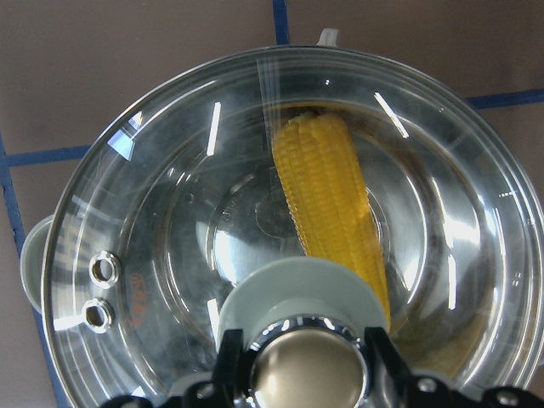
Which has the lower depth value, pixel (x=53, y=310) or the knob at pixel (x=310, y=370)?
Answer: The knob at pixel (x=310, y=370)
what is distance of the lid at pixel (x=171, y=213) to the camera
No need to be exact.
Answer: 256 millimeters
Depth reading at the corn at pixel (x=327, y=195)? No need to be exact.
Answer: 225 millimeters
